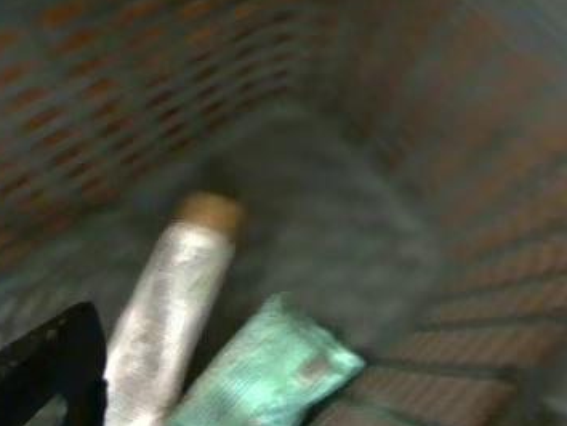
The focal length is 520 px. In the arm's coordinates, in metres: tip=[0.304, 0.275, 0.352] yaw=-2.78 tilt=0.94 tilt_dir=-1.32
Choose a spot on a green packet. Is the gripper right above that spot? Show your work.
Green packet: pixel (282, 369)
Going straight down, the gripper lands at: (272, 388)
Gap right in the image ≈ 0.006 m
Gap up in the image ≈ 0.013 m
Image right, in the arm's axes = (cos(yaw), sin(yaw)) = (cos(-2.78), sin(-2.78)) = (-0.935, -0.354)
Image up, in the arm's axes = (-sin(yaw), cos(yaw)) = (0.354, -0.935)
Move = gap right × image right + gap up × image up = 0.006 × (-0.935, -0.354) + 0.013 × (0.354, -0.935) = (-0.001, -0.014) m
Goal = tip + move = (0.304, 0.275) + (-0.001, -0.014) = (0.303, 0.261) m
Distance to move = √((-0.001)² + (-0.014)²) = 0.014 m
Lined up (within 0.02 m)? 0.014 < 0.02, so yes
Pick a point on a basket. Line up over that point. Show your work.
Basket: pixel (468, 96)
Going straight down, the gripper lands at: (272, 388)
Gap right in the image ≈ 0.107 m
Gap up in the image ≈ 0.164 m
Image right, in the arm's axes = (cos(yaw), sin(yaw)) = (cos(-2.78), sin(-2.78)) = (-0.935, -0.354)
Image up, in the arm's axes = (-sin(yaw), cos(yaw)) = (0.354, -0.935)
Move = gap right × image right + gap up × image up = 0.107 × (-0.935, -0.354) + 0.164 × (0.354, -0.935) = (-0.042, -0.191) m
Goal = tip + move = (0.304, 0.275) + (-0.042, -0.191) = (0.262, 0.084) m
Distance to move = √((-0.042)² + (-0.191)²) = 0.196 m
Lined up before the move (within 0.02 m)? 0.196 ≥ 0.02, so no
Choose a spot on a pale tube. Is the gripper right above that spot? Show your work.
Pale tube: pixel (172, 313)
Going straight down, the gripper lands at: (272, 388)
Gap right in the image ≈ -0.069 m
Gap up in the image ≈ 0.044 m
Image right, in the arm's axes = (cos(yaw), sin(yaw)) = (cos(-2.78), sin(-2.78)) = (-0.935, -0.354)
Image up, in the arm's axes = (-sin(yaw), cos(yaw)) = (0.354, -0.935)
Move = gap right × image right + gap up × image up = -0.069 × (-0.935, -0.354) + 0.044 × (0.354, -0.935) = (0.080, -0.017) m
Goal = tip + move = (0.304, 0.275) + (0.080, -0.017) = (0.384, 0.258) m
Distance to move = √(0.080² + (-0.017)²) = 0.082 m
Lined up (within 0.02 m)? 0.082 ≥ 0.02, so no
